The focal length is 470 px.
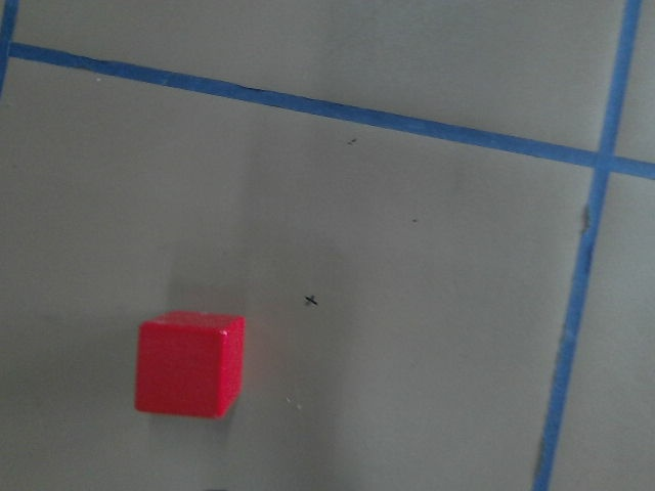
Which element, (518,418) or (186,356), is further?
(518,418)

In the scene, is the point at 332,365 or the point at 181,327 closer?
the point at 181,327

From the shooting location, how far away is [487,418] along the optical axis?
0.30 m

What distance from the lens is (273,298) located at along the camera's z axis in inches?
12.20

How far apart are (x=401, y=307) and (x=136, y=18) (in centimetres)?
25.8

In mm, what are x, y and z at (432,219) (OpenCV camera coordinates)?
(67, -16, 306)

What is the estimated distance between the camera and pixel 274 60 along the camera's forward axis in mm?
309

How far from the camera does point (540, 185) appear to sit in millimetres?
303

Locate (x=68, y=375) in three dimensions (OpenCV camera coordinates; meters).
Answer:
(-0.173, 0.088, 0.313)

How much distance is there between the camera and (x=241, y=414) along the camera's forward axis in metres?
0.31

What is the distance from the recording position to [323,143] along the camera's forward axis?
308mm

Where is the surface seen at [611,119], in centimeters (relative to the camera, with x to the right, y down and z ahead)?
(18.0, -8.0, 30.1)

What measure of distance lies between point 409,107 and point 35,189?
9.96 inches

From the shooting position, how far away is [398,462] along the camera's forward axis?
306mm

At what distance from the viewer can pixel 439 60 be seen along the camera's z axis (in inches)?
12.01

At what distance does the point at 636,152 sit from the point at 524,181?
0.239 ft

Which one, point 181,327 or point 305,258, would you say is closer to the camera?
point 181,327

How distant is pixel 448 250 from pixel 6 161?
298mm

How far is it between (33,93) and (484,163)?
0.30 metres

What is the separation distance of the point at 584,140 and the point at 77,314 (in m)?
0.35

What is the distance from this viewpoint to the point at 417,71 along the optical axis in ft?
1.00
